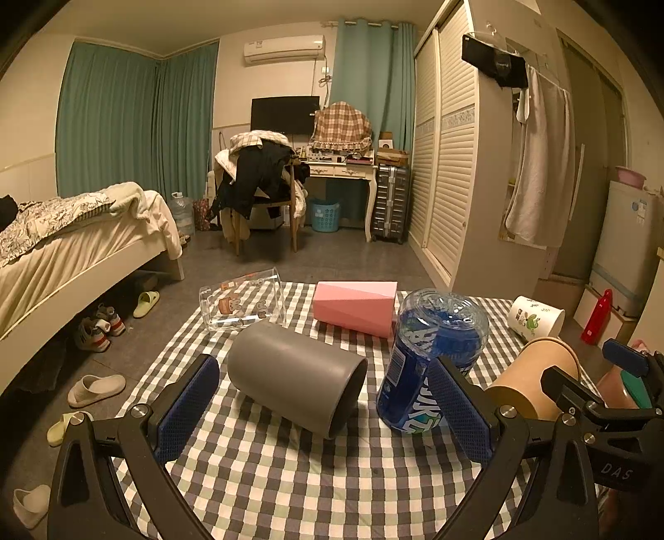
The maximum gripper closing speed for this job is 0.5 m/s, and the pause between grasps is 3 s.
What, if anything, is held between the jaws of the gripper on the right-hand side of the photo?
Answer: Nothing appears to be held between the jaws of that gripper.
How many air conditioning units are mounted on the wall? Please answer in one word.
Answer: One
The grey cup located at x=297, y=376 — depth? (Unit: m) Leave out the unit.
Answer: 0.168
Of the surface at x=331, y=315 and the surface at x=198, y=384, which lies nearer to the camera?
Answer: surface at x=198, y=384
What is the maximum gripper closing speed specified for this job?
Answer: The maximum gripper closing speed is 0.5 m/s.
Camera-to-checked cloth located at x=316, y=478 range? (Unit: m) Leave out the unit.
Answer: 0.147
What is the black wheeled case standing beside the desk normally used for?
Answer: Carrying belongings when travelling
